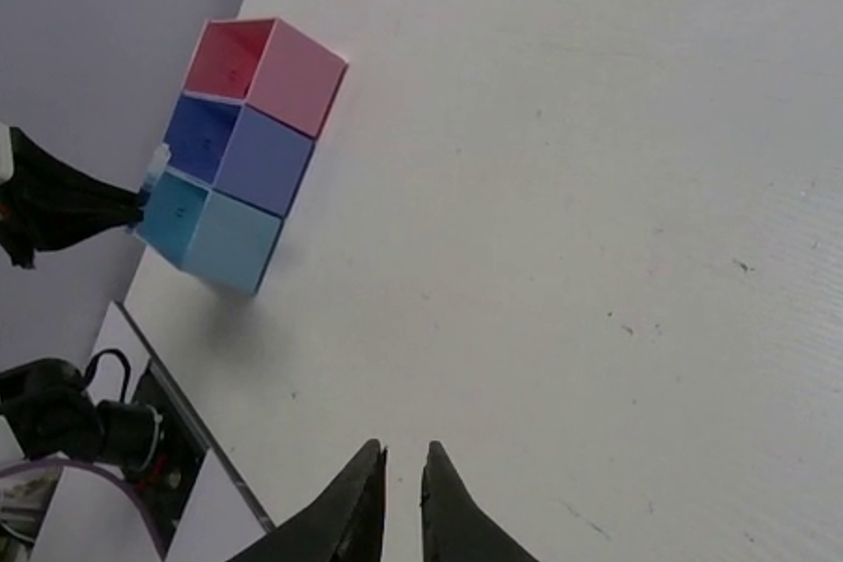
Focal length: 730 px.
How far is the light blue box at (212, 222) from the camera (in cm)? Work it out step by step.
Actual size ≈ 7.3 cm
Opposite edges: (191, 273), (224, 194)
Size in pixels = √((224 - 191)² + (273 - 194)²) = 86 px
Depth = focal length · actual size / size in pixels = 730 · 7.3 / 86 = 62.0 cm
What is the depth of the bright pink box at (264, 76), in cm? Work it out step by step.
Actual size ≈ 7.2 cm
Opposite edges: (254, 106), (284, 22)
Size in pixels = √((284 - 254)² + (106 - 22)²) = 89 px
Depth = focal length · actual size / size in pixels = 730 · 7.2 / 89 = 59.1 cm
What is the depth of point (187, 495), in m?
0.67
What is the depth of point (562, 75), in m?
0.44
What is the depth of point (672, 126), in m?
0.37
